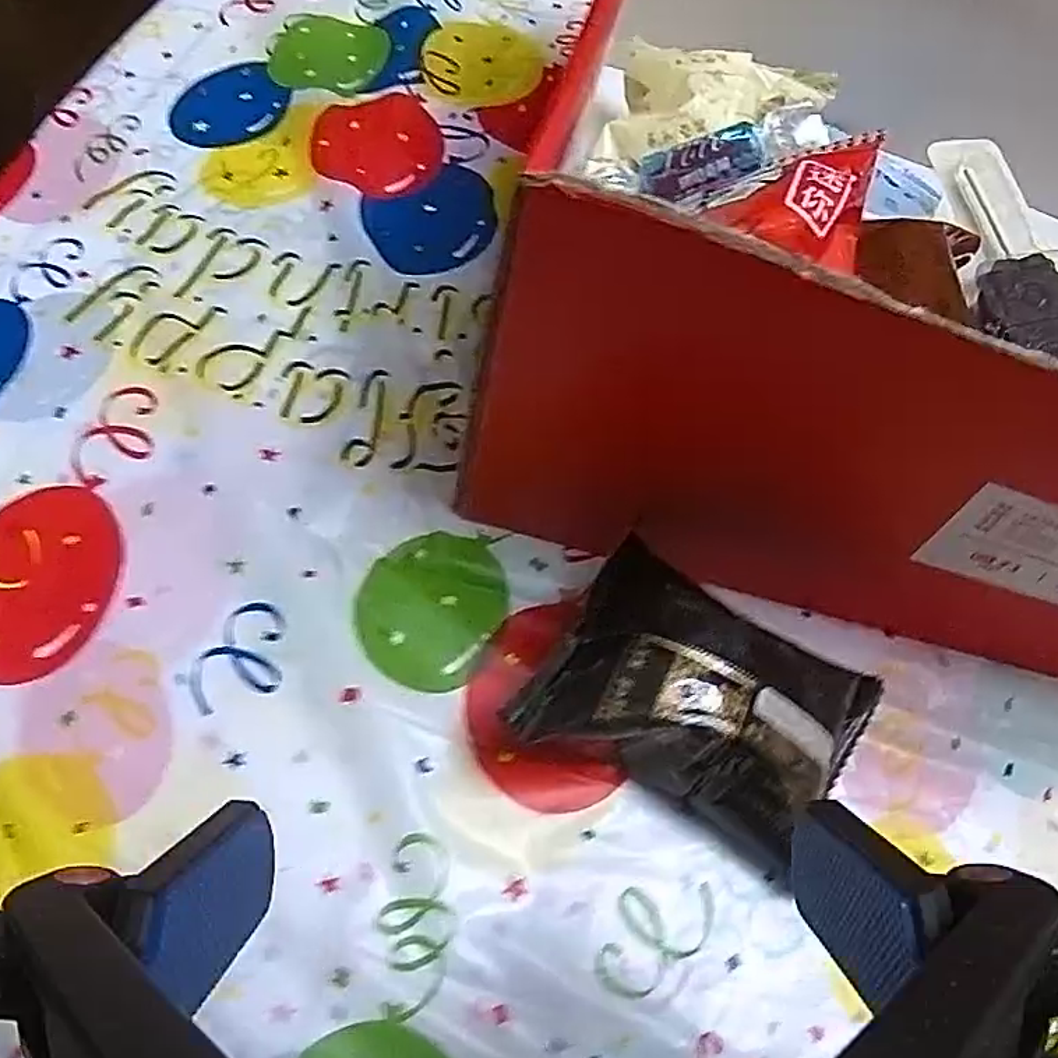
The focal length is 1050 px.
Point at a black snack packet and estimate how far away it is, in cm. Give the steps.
Position in the image: (736, 725)
Edge pixels: (566, 633), (832, 778)
Span in the image = √((832 − 566)² + (778 − 633)²) = 303 px
Real span ≈ 6.6 cm
Distance = focal length × real span ÷ span in the image = 1050 × 6.6 ÷ 303 = 22.9 cm
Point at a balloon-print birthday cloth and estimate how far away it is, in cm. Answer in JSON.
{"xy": [115, 554], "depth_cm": 23.4}
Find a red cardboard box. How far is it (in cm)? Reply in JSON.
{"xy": [828, 448], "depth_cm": 19.7}
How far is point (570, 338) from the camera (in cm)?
18.8
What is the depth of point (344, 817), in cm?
21.4
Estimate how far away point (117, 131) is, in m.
0.303
